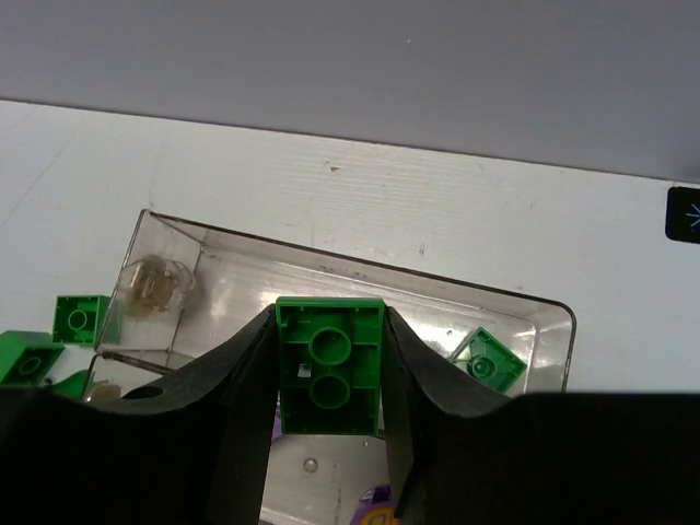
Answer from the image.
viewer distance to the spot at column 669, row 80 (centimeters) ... 18.3
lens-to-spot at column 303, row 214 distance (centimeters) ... 28.8
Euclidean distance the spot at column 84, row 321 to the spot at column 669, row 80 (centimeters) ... 34.5
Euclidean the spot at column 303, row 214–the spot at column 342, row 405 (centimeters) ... 17.9
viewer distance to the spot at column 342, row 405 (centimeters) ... 12.9
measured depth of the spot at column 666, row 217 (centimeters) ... 25.5
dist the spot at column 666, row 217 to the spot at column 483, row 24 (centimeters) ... 17.3
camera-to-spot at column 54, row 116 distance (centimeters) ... 33.2
